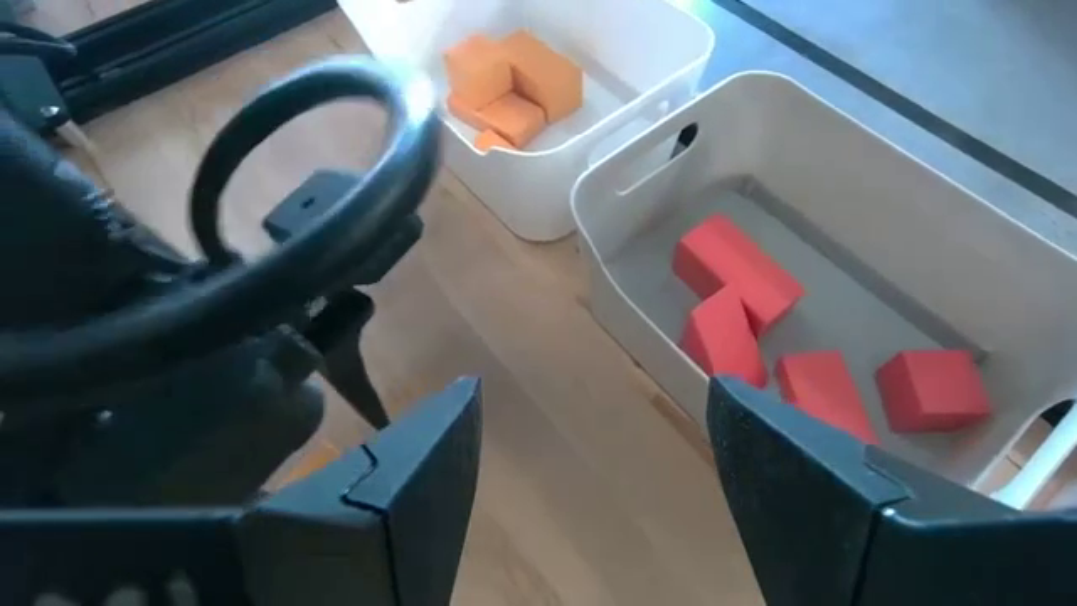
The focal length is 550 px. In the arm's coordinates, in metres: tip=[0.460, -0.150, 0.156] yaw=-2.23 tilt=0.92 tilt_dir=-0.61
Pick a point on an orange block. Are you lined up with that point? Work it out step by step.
Orange block: pixel (547, 76)
Spot straight below the gripper: (593, 536)
Offset right in the picture ≈ -0.020 m
Offset up in the picture ≈ 0.269 m
Picture right, in the arm's axes = (cos(yaw), sin(yaw)) = (cos(-2.23), sin(-2.23)) = (-0.612, -0.790)
Picture up, in the arm's axes = (-sin(yaw), cos(yaw)) = (0.790, -0.612)
Move = offset right · picture right + offset up · picture up = -0.020 · (-0.612, -0.790) + 0.269 · (0.790, -0.612) = (0.225, -0.149) m
Target = tip + move = (0.460, -0.150) + (0.225, -0.149) = (0.685, -0.299) m
Distance to move = √(0.225² + (-0.149)²) = 0.270 m
Lined up (within 0.02 m)? 0.270 ≥ 0.02, so no
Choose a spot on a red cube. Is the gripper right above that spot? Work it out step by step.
Red cube: pixel (719, 260)
Spot straight below the gripper: (593, 536)
Offset right in the picture ≈ 0.069 m
Offset up in the picture ≈ 0.125 m
Picture right, in the arm's axes = (cos(yaw), sin(yaw)) = (cos(-2.23), sin(-2.23)) = (-0.612, -0.790)
Picture up, in the arm's axes = (-sin(yaw), cos(yaw)) = (0.790, -0.612)
Move = offset right · picture right + offset up · picture up = 0.069 · (-0.612, -0.790) + 0.125 · (0.790, -0.612) = (0.057, -0.131) m
Target = tip + move = (0.460, -0.150) + (0.057, -0.131) = (0.517, -0.281) m
Distance to move = √(0.057² + (-0.131)²) = 0.143 m
Lined up (within 0.02 m)? 0.143 ≥ 0.02, so no
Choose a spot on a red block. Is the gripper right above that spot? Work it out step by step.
Red block: pixel (933, 393)
Spot straight below the gripper: (593, 536)
Offset right in the picture ≈ 0.151 m
Offset up in the picture ≈ 0.053 m
Picture right, in the arm's axes = (cos(yaw), sin(yaw)) = (cos(-2.23), sin(-2.23)) = (-0.612, -0.790)
Picture up, in the arm's axes = (-sin(yaw), cos(yaw)) = (0.790, -0.612)
Move = offset right · picture right + offset up · picture up = 0.151 · (-0.612, -0.790) + 0.053 · (0.790, -0.612) = (-0.051, -0.152) m
Target = tip + move = (0.460, -0.150) + (-0.051, -0.152) = (0.409, -0.302) m
Distance to move = √((-0.051)² + (-0.152)²) = 0.160 m
Lined up (within 0.02 m)? 0.160 ≥ 0.02, so no
